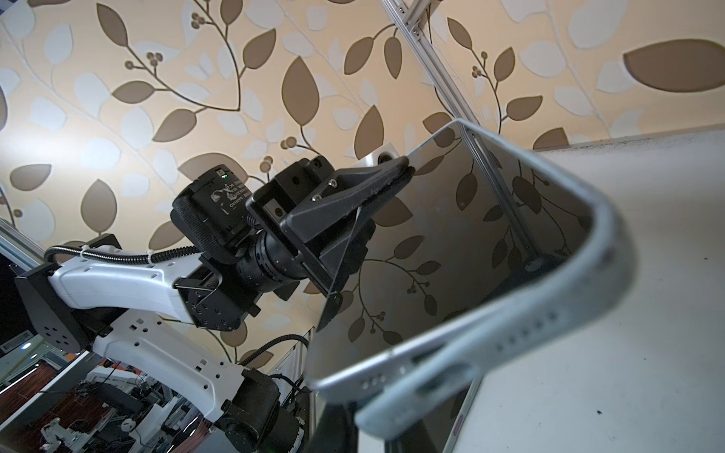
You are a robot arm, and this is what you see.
the phone at pixel <404, 350> relative offset (hand frame) (meters; count right and down and forward as positive) ... [+0.01, -0.05, -0.03]
